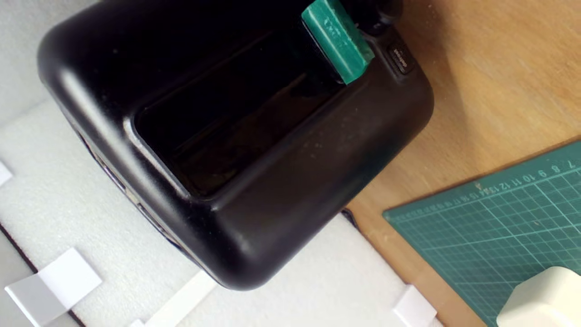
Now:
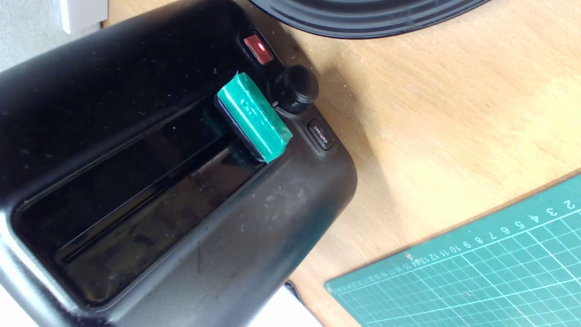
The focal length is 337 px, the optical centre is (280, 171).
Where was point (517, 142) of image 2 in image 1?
out of view
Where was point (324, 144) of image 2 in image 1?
[403, 68]
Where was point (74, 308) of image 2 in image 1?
[188, 196]
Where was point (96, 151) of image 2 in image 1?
[197, 66]
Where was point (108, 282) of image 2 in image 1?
[212, 179]
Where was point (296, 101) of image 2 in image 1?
[378, 21]
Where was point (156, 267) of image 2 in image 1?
[249, 171]
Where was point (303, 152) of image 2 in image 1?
[381, 77]
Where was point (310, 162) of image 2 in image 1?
[388, 87]
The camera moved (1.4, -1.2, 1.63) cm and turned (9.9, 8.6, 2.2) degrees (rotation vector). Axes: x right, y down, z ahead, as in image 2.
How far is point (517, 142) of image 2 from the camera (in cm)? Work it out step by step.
Same point in image 1: out of view, so can't triangulate
Estimated depth: about 17.7 cm
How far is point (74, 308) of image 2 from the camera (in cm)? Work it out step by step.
Same point in image 1: (188, 196)
Lens distortion: small
Corrected for the turn = (188, 196) rotated by (-9.9, -8.6, -2.2) degrees = (129, 264)
Disparity in x = 129 - 74 = 55 px
Pixels from centre = 129 - 280 = -151 px
Depth = (focal length * move right - pixels from centre * move ahead) / disparity = (337 * 1.4 - (-151) * 1.63) / 55 = (471.8 - (-246.13)) / 55 = 717.93 / 55 = 13.1 cm
